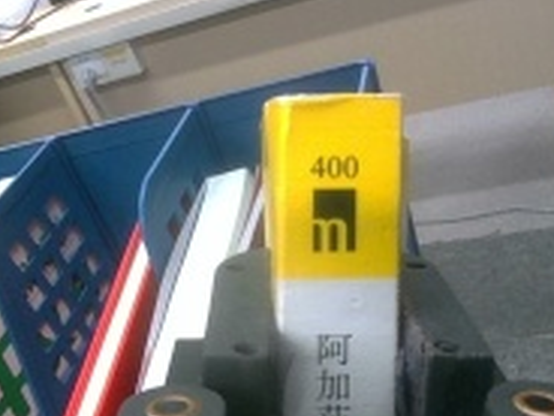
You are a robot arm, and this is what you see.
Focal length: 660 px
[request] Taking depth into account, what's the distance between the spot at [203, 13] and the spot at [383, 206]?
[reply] That's roughly 1.45 m.
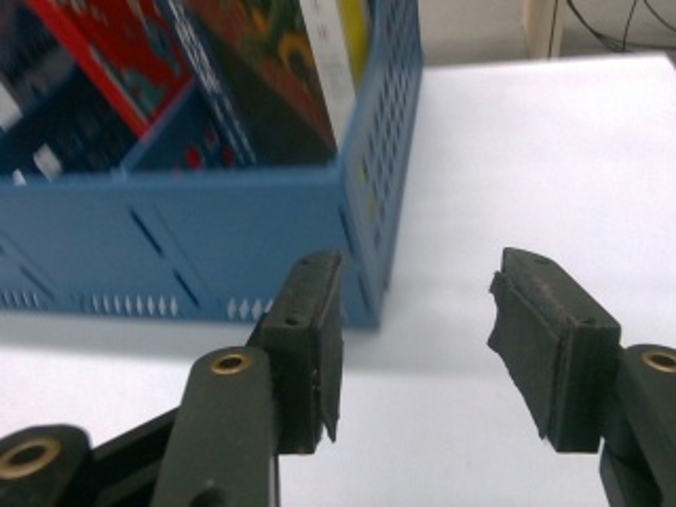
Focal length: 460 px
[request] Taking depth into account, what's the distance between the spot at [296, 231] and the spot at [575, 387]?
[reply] That's roughly 0.12 m.
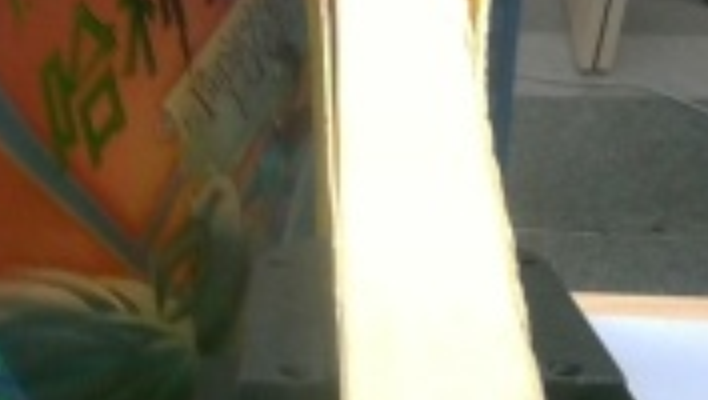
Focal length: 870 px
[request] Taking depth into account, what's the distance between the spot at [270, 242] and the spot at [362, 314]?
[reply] That's roughly 0.14 m.
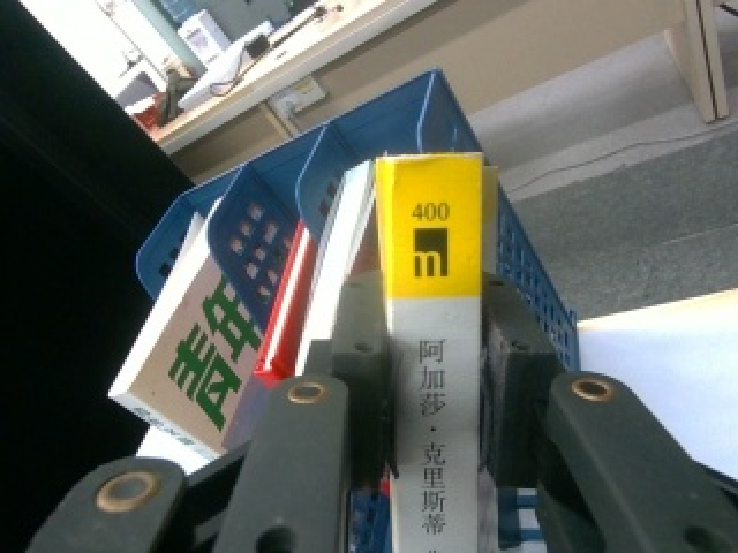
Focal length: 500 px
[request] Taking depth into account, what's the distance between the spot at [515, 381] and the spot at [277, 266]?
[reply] That's roughly 0.33 m.
